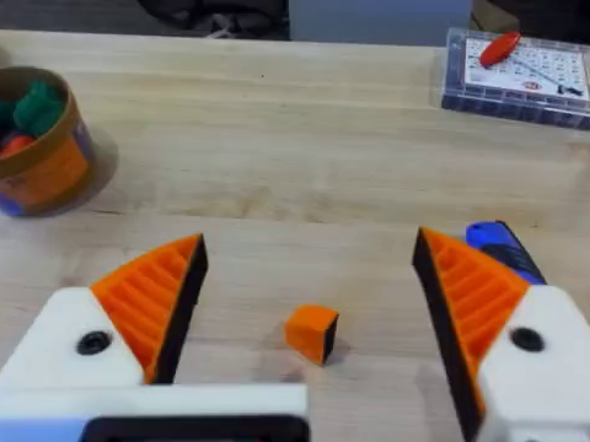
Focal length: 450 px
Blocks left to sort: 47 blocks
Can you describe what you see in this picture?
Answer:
Your two orange-padded gripper fingers are open above a light wooden table with a small orange block between them, a round container of colourful items on the left, and a blue object and a clear plastic case on the right.
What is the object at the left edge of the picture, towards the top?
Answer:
A round container holding colourful items
Tell which is farther away: point <86, 310> or point <359, 370>.
Answer:
point <359, 370>
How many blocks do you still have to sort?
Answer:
47 blocks
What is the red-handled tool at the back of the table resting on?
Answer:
A clear plastic case
Determine whether the point @ <500, 246> or the small orange block @ <311, 332> is closer to the camera.
Answer:
small orange block
